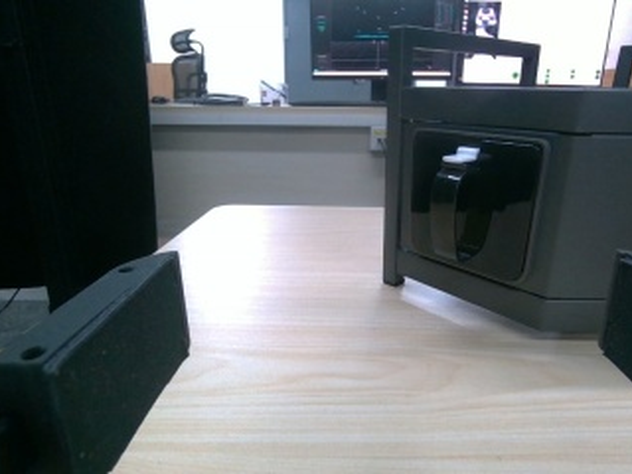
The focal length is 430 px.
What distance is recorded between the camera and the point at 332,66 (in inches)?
73.27

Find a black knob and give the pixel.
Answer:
(459, 204)

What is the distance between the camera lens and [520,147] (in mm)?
203

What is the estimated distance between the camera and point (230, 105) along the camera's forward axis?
162.0 cm

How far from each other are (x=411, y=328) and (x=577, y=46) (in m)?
1.945

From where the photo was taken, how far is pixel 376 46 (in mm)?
1824

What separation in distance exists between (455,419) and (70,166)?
1.394m

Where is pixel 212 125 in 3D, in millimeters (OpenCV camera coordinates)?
(-377, -409, 1608)

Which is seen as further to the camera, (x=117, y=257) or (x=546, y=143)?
(x=117, y=257)

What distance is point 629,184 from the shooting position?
7.60 inches

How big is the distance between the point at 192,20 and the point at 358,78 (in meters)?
1.640

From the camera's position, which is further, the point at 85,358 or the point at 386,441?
the point at 386,441

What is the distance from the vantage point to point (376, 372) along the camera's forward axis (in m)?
0.202

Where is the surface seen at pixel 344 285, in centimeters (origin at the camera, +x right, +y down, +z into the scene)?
(2.1, 3.4, 30.5)

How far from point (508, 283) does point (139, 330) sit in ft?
0.658

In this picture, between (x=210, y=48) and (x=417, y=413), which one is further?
(x=210, y=48)

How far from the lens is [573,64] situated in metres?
1.693

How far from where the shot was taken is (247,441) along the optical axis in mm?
162
